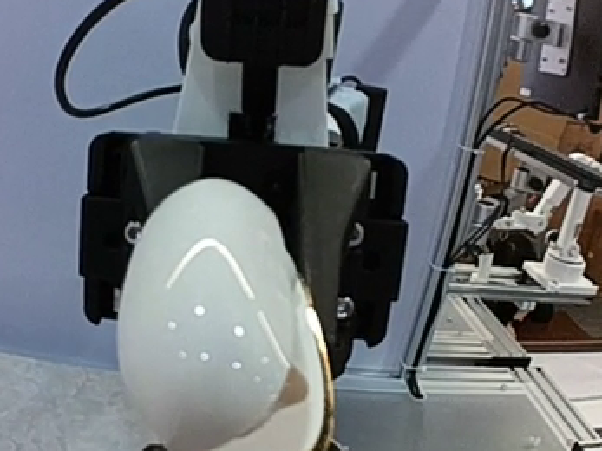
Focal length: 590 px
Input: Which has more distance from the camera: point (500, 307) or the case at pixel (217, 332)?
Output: point (500, 307)
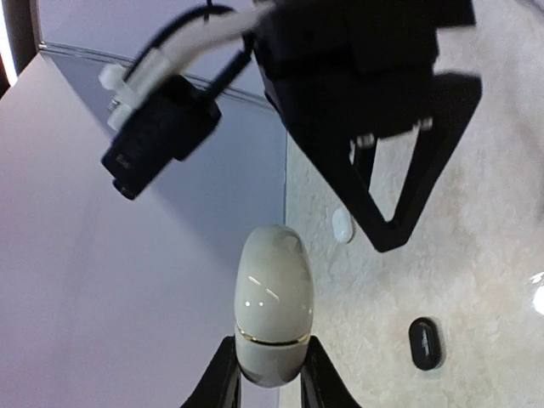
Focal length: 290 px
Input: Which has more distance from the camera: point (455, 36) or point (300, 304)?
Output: point (455, 36)
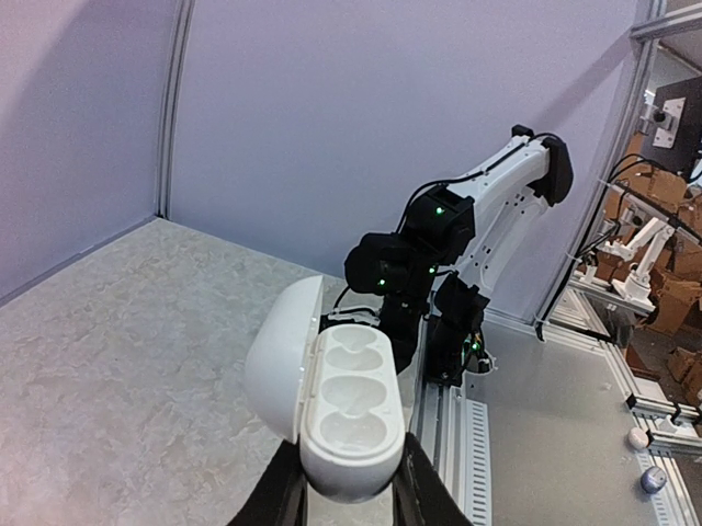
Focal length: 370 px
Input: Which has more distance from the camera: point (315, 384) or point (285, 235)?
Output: point (285, 235)
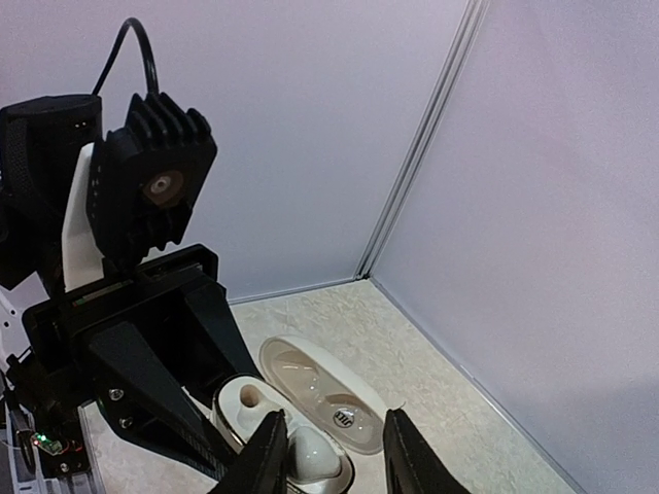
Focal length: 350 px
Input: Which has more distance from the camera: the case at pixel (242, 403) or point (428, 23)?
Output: point (428, 23)
